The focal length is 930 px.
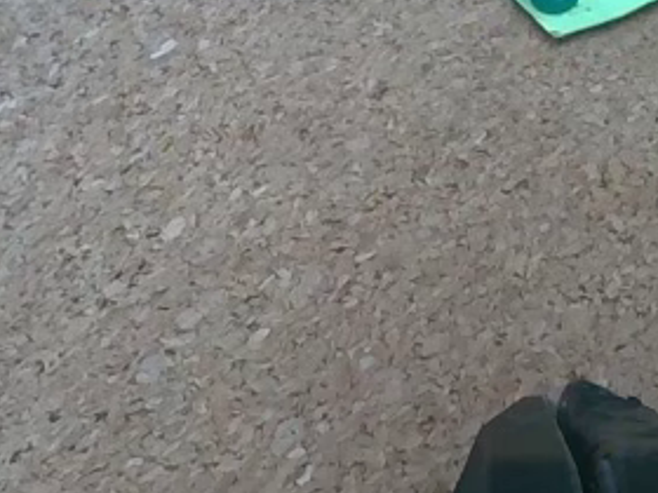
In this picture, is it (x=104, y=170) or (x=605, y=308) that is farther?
(x=104, y=170)

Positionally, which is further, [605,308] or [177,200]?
[177,200]

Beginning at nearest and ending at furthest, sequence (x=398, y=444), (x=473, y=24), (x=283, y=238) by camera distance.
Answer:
(x=398, y=444), (x=283, y=238), (x=473, y=24)

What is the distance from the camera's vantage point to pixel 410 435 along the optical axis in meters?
0.10

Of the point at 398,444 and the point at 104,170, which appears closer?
the point at 398,444

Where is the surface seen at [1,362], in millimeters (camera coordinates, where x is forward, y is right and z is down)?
(119, -39, 15)

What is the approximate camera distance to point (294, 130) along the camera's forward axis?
0.448ft

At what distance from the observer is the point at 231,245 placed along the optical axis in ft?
0.41

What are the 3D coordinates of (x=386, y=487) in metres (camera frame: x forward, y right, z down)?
(0.101, 0.006, 0.027)

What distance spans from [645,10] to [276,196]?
6.5 centimetres

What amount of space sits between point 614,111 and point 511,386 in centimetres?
4.8

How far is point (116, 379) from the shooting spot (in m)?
0.12

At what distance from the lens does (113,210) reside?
13.2cm

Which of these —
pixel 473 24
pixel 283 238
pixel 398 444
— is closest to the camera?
pixel 398 444

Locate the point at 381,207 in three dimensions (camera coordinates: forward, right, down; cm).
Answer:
(12.5, 0.7, -0.5)

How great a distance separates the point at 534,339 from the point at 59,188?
0.07m

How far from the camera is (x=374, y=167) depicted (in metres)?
0.13

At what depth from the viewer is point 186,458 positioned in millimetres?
107

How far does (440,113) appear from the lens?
13.5 cm

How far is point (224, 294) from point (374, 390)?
0.079ft

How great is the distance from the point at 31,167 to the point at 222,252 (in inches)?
1.30

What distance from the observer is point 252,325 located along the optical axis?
0.12 metres
